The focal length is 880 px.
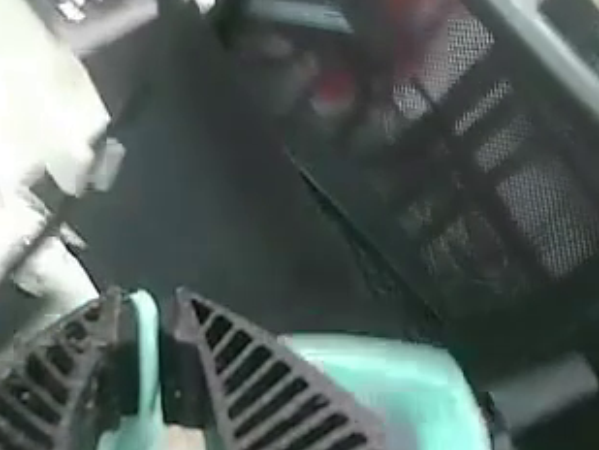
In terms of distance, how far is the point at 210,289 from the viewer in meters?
0.501

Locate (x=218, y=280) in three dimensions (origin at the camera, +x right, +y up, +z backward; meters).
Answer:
(-0.047, -0.032, -0.509)

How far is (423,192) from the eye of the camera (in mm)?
658

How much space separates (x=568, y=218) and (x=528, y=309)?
0.084 meters

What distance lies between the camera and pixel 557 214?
1.886 ft

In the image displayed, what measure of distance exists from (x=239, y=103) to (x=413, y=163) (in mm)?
135

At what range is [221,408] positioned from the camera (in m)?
0.108

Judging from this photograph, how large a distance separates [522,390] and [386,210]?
241mm

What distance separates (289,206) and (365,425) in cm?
49.3

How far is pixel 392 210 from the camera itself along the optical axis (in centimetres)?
68.4

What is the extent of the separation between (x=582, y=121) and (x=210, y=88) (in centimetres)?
25.2

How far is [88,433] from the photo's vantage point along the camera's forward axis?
0.108m

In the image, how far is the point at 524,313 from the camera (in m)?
0.629

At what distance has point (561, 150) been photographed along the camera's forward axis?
55.4 centimetres

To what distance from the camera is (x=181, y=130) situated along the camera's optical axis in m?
0.578

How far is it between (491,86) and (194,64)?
210 millimetres

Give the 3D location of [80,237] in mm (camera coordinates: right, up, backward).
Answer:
(-118, -7, -466)

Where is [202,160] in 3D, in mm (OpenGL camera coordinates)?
(-63, 43, -571)
